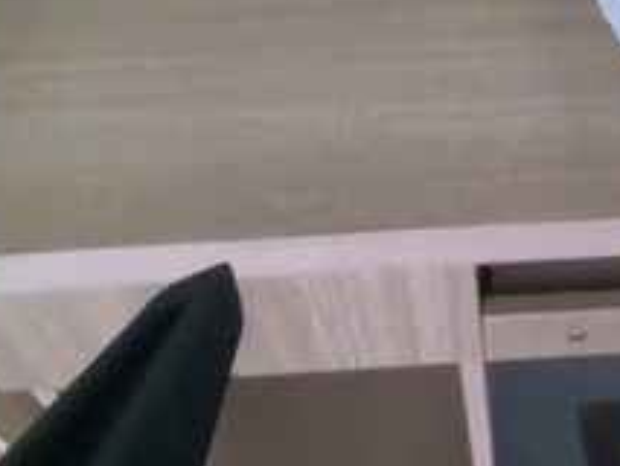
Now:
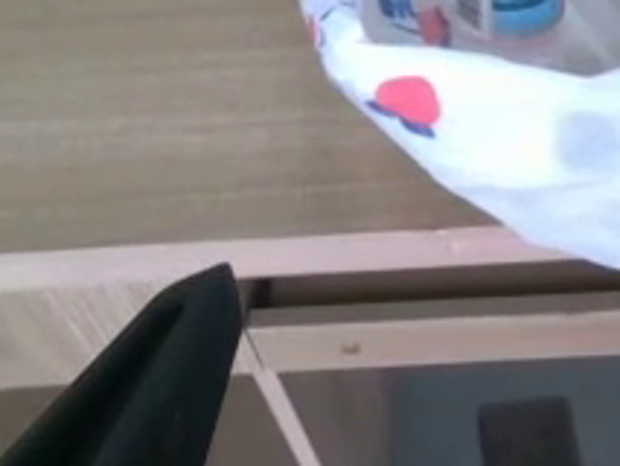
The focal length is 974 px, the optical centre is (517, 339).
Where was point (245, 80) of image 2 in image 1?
[496, 68]
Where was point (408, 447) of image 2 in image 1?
[513, 445]
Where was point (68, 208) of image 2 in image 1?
[346, 193]
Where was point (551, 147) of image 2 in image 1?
out of view
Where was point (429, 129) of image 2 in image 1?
out of view
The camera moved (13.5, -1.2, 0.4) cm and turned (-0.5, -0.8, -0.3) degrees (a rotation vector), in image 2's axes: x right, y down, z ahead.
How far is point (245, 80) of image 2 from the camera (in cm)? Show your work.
In image 1: (496, 68)
Lens distortion: small
With the camera's turn undone = (496, 68) rotated by (0.5, 0.8, 0.3) degrees = (511, 59)
Disparity in x = 511 - 245 = 266 px
Pixels from centre = 511 - 517 = -6 px
Depth = (focal length * move right - pixels from centre * move ahead) / disparity = (974 * 13.5 - (-6) * 0.4) / 266 = (13149 - (-2.4)) / 266 = 13151.4 / 266 = 49.4 cm
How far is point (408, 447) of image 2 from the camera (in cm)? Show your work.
In image 1: (513, 445)
Lens distortion: small
With the camera's turn undone = (513, 445) rotated by (0.5, 0.8, 0.3) degrees = (526, 436)
Disparity in x = 526 - 408 = 118 px
Pixels from centre = 526 - 517 = 9 px
Depth = (focal length * move right - pixels from centre * move ahead) / disparity = (974 * 13.5 - 9 * 0.4) / 118 = (13149 - 3.6) / 118 = 13145.4 / 118 = 111.4 cm
